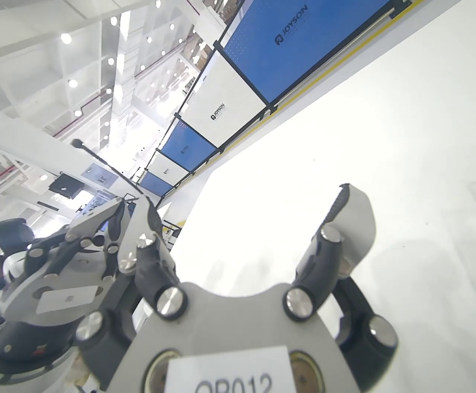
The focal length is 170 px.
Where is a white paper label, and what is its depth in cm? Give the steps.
Pixel: (231, 368)
Opposite edges: (167, 369), (291, 369)
Apparent size = 291 - 167 = 124 px
Real size ~ 3.3 cm
Distance = focal length * real size / apparent size = 170 * 3.3 / 124 = 4.5 cm
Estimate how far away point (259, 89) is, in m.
2.268
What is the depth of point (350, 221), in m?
0.084
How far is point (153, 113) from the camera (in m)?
5.608
